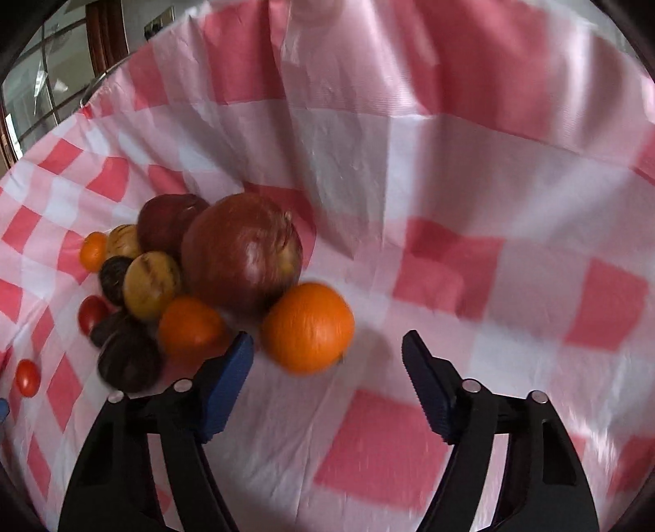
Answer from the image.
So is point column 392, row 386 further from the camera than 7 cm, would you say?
Yes

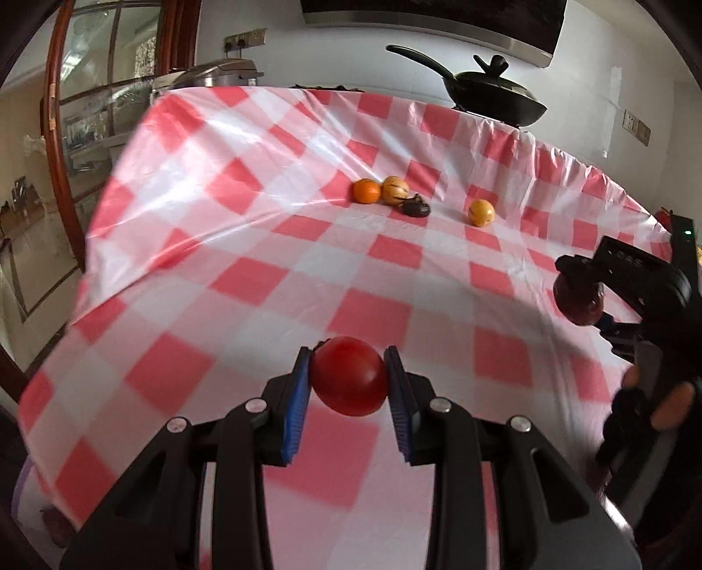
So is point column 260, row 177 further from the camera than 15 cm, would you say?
Yes

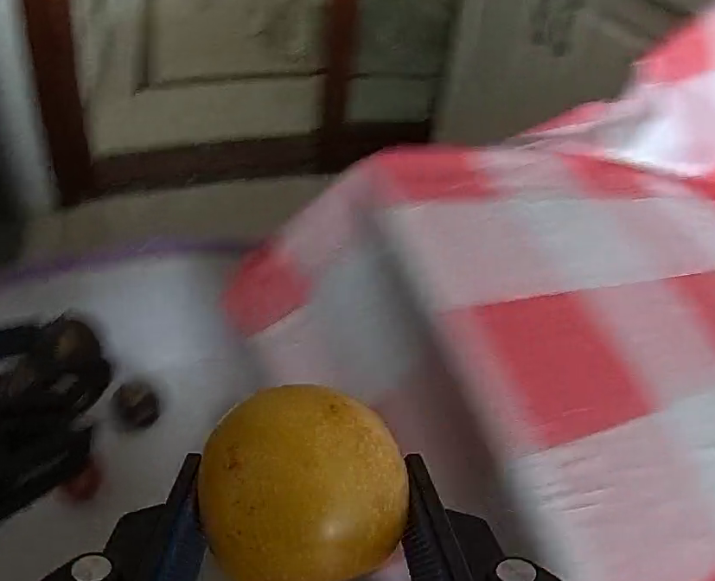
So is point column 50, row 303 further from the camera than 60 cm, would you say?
No

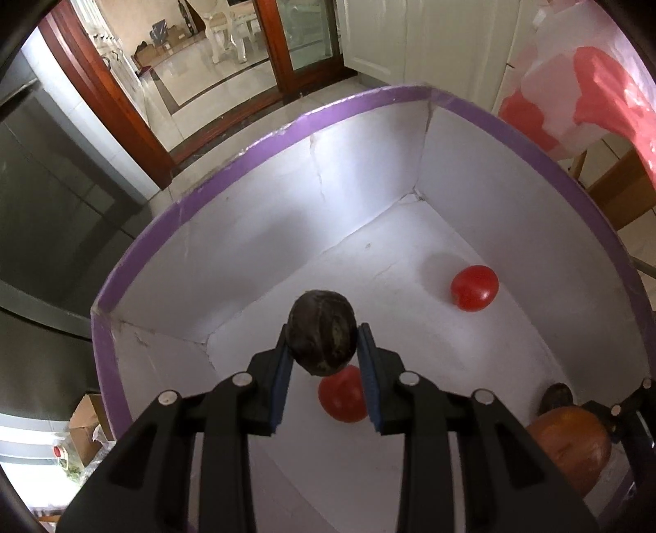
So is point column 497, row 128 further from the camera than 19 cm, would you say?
No

